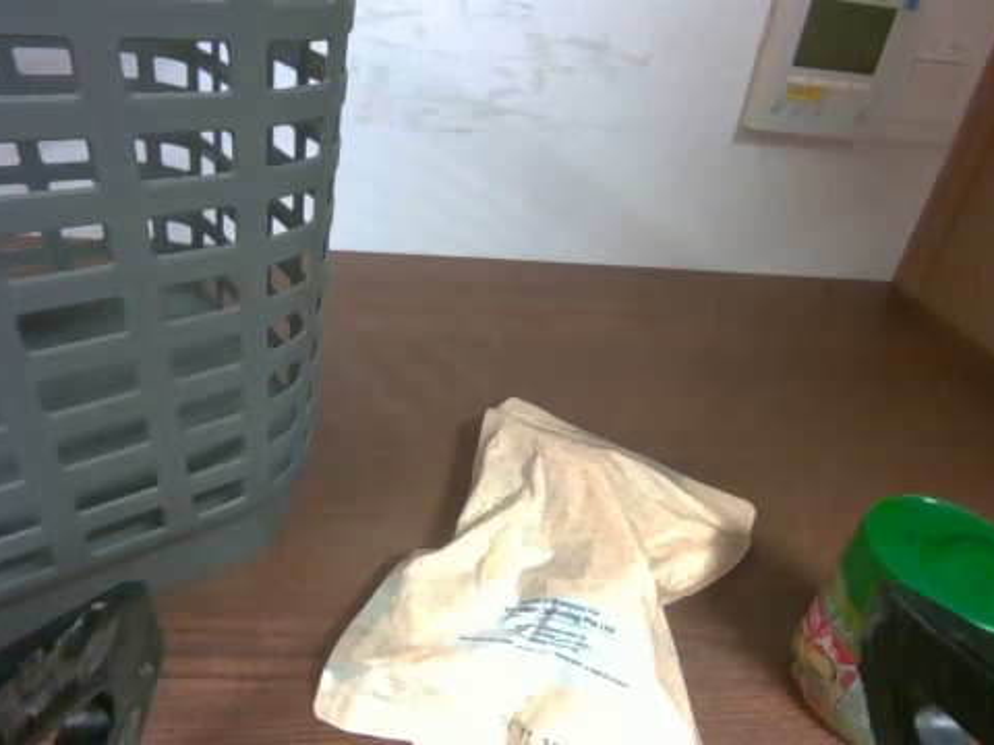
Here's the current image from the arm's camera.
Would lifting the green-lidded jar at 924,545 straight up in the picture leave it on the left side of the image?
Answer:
no
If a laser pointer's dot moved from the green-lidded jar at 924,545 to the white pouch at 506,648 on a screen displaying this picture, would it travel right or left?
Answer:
left
